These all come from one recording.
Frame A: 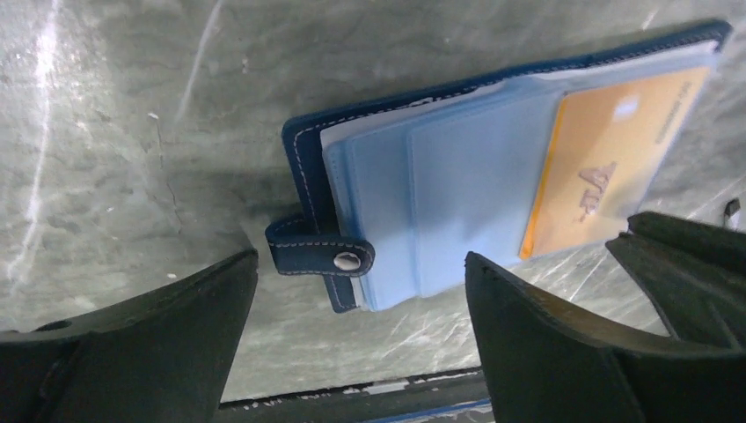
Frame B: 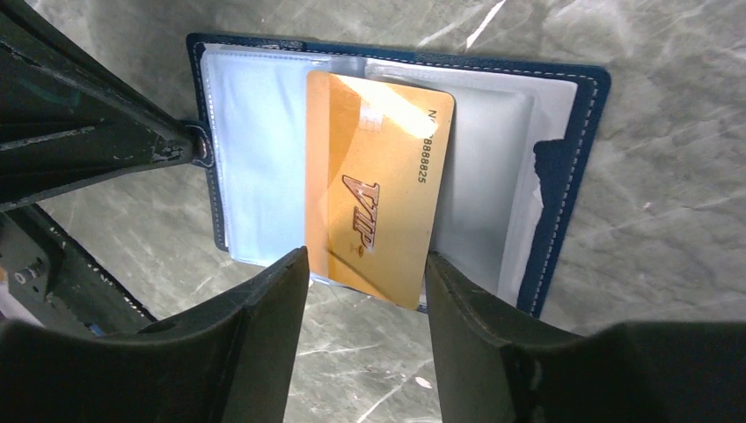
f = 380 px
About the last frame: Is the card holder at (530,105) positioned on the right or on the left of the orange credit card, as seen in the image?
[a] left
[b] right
[b] right
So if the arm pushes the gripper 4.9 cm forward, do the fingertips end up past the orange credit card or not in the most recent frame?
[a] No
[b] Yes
[b] Yes
